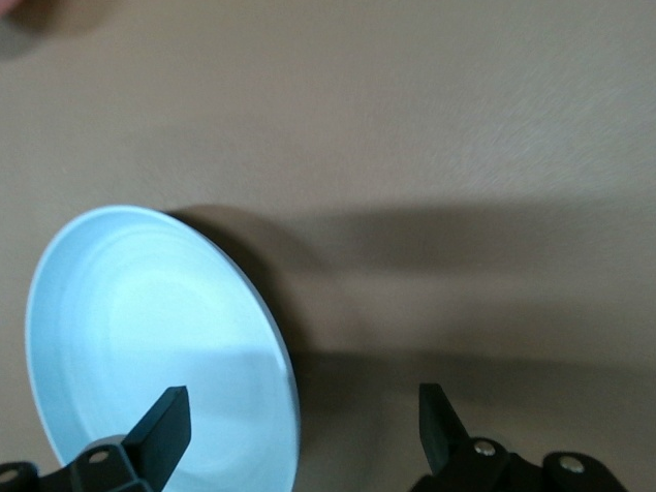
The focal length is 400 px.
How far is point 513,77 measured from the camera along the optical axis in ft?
0.50

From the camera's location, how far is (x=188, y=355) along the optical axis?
0.23 meters

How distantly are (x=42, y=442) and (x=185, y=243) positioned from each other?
0.22m

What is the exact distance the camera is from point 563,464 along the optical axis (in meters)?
0.10

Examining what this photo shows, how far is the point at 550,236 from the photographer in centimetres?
15.5

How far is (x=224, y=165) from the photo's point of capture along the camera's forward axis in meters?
0.21

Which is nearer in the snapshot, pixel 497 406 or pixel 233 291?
pixel 497 406

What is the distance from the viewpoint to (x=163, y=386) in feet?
0.80

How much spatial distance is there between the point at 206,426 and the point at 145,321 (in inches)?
2.86

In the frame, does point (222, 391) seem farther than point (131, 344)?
No

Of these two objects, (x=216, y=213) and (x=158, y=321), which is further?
(x=158, y=321)

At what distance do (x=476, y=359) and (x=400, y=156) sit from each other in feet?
0.31

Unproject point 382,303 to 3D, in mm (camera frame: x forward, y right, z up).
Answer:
(185, 25, -27)

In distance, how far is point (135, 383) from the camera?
0.834 feet

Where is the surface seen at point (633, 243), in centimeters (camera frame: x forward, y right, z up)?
(14.4, 11.2, 0.1)

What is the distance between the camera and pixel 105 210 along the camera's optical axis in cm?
20.8

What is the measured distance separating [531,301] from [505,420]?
0.05 meters

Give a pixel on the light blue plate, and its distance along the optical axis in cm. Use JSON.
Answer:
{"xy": [158, 344], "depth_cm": 24.3}
